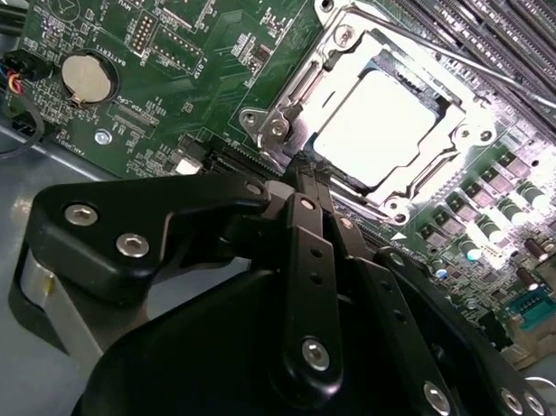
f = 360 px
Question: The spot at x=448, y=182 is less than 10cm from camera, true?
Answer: Nope.

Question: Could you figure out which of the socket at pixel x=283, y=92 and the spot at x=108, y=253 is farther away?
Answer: The socket at pixel x=283, y=92.

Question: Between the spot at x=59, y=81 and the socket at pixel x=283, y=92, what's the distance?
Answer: About 9.8cm.

